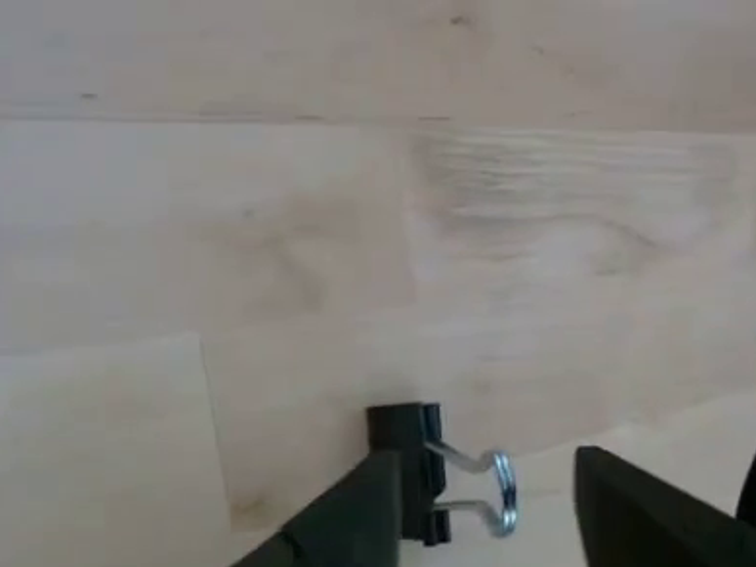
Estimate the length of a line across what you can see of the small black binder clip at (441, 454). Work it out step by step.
Actual size ≈ 3.2 cm
Opposite edges: (435, 403), (451, 537)
Size in the image = √((451 - 435)² + (537 - 403)²) = 135 px
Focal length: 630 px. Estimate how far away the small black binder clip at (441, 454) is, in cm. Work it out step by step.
Depth = focal length × actual size / size in the image = 630 × 3.2 / 135 = 14.9 cm
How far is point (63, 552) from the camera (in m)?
0.123
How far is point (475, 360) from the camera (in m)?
0.171
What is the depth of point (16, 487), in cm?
12.0
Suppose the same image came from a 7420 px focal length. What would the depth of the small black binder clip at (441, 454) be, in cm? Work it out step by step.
Depth = focal length × actual size / size in the image = 7420 × 3.2 / 135 = 175.9 cm
